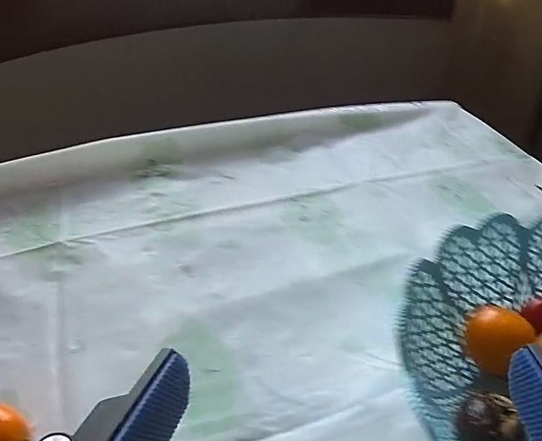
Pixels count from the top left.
In the real scene, the point at 490,19 and the point at 206,181 are separated by 26.7in, point to point.
The distance between the lens and the point at 206,181 is 15.2in.
Along the camera's viewing axis, the point at 490,19 is 28.6in out.
The camera sees the point at 260,420 at a depth of 8.4in.
The point at 163,305 has a depth from the camera of 10.8in.
The point at 163,305 and the point at 260,420 sit about 3.9in from each other.
